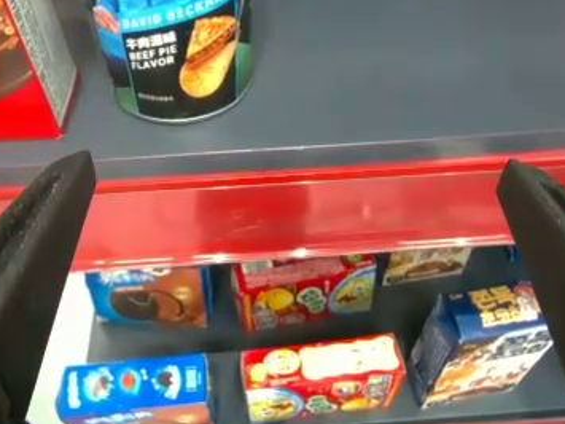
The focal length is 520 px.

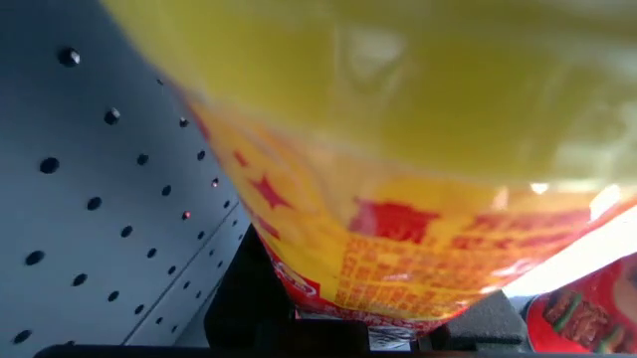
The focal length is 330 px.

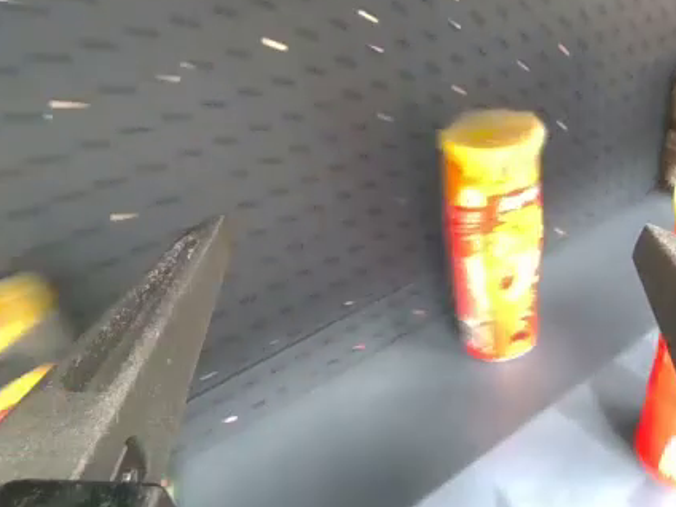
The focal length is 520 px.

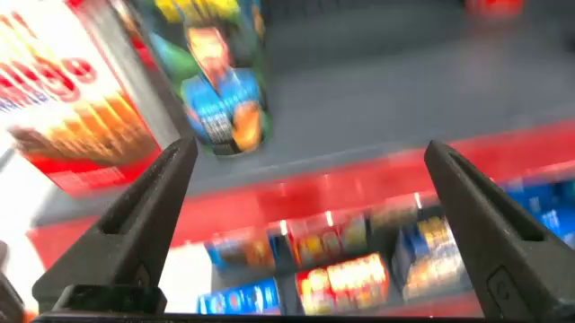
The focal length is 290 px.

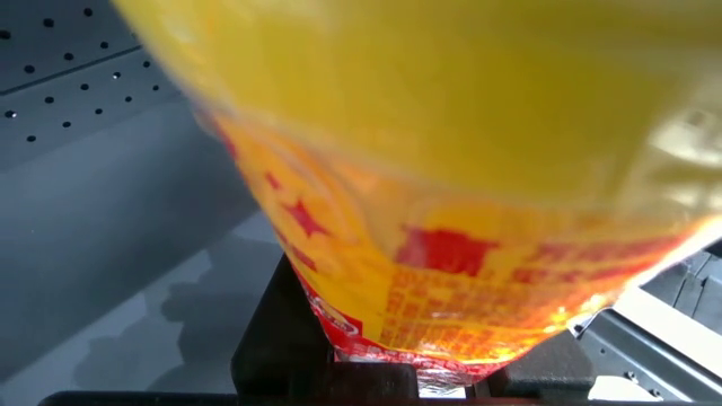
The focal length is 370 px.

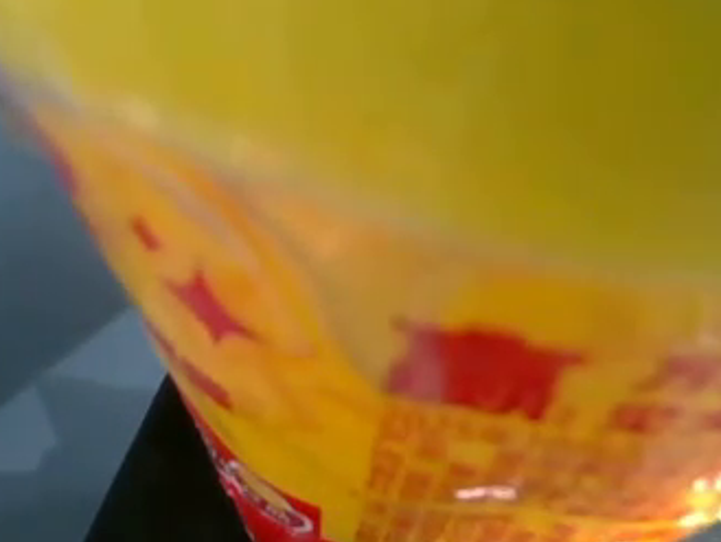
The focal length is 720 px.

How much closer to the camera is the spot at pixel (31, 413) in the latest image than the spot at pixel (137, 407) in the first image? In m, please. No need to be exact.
0.20 meters
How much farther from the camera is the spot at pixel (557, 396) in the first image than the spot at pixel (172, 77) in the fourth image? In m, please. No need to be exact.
0.35 meters
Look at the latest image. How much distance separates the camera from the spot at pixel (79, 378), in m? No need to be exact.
0.27 meters
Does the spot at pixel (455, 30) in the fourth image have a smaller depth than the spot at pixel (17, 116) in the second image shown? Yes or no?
no
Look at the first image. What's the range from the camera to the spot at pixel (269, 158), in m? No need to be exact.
0.22 meters
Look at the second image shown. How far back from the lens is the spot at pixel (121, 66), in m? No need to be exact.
0.11 meters
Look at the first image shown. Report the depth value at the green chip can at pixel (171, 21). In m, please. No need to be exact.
0.19 meters
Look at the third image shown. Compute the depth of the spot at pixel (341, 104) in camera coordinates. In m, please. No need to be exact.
0.39 meters
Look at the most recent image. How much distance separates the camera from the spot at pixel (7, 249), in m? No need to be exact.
0.30 meters
